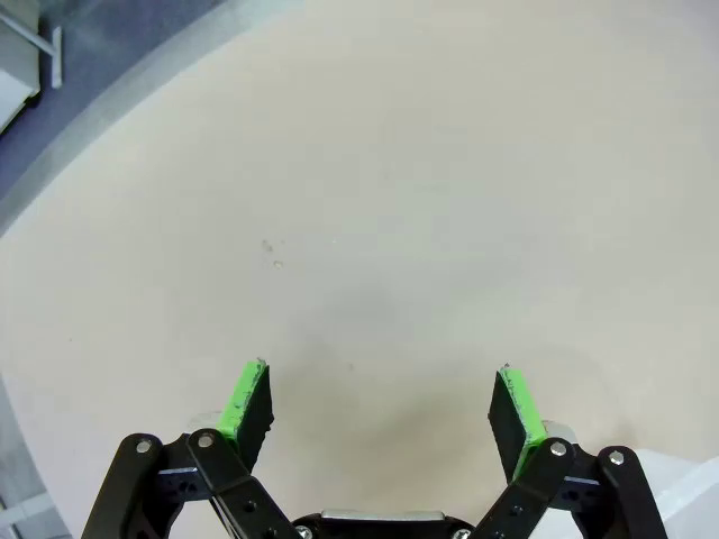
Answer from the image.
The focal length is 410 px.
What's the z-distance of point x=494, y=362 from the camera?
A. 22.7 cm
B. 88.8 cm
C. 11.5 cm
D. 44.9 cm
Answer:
A.
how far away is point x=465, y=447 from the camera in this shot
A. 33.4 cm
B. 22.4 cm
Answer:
B.
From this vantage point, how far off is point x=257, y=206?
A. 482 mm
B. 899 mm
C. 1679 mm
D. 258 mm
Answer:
D.
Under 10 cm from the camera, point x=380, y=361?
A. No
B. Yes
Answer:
A.
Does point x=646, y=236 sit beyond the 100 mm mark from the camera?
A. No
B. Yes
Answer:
B.
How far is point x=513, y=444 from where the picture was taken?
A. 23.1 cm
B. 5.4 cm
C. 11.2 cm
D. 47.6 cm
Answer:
C.
